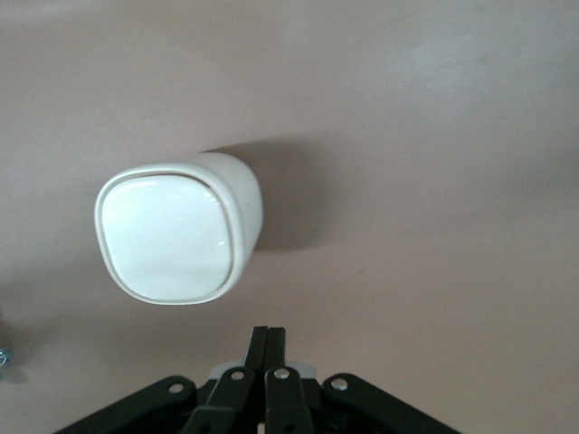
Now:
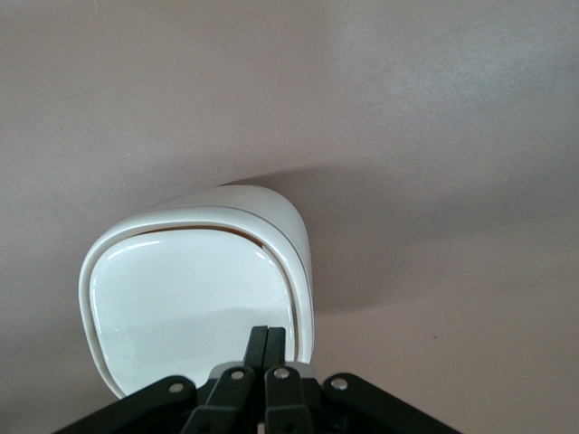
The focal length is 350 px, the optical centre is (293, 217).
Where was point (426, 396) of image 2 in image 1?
[356, 318]
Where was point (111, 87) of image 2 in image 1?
[116, 79]
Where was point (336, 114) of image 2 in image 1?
[281, 100]
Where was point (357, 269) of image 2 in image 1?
[301, 218]
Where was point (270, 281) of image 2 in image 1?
[213, 208]
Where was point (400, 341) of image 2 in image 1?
[334, 274]
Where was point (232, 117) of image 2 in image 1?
[205, 101]
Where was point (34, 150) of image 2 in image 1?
[61, 126]
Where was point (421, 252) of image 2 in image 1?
[347, 205]
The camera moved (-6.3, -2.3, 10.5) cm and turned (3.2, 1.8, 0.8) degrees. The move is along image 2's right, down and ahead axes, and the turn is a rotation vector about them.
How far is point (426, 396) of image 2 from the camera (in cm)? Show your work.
In image 1: (356, 318)
Lens distortion: small
With the camera's turn undone = (356, 318) rotated by (-3.2, -1.8, -0.8) degrees = (347, 338)
Shift in x = 347 - 426 = -79 px
Pixels from centre = 347 - 293 = 54 px
Depth = (focal length × move right - pixels from centre × move ahead) / shift = (350 × (-6.3) - 54 × 10.5) / (-79) = (-2205 - 567) / (-79) = -2772 / (-79) = 35.1 cm
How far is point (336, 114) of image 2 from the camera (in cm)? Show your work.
In image 1: (281, 100)
Lens distortion: small
With the camera's turn undone = (281, 100) rotated by (-3.2, -1.8, -0.8) degrees = (269, 121)
Shift in x = 269 - 336 = -67 px
Pixels from centre = 269 - 293 = -24 px
Depth = (focal length × move right - pixels from centre × move ahead) / shift = (350 × (-6.3) - (-24) × 10.5) / (-67) = (-2205 - (-252)) / (-67) = -1953 / (-67) = 29.1 cm
